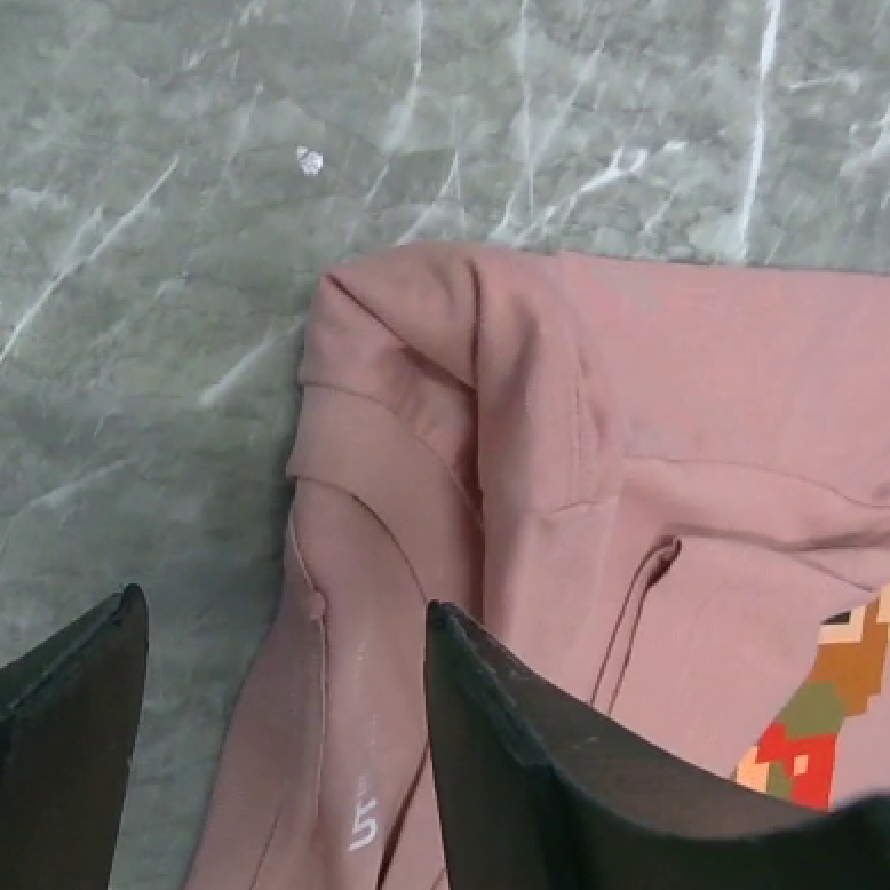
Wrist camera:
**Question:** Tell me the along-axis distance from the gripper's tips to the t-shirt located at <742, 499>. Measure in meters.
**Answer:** 0.100 m

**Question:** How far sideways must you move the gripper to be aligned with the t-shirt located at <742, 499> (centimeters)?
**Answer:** right: 13.7 cm

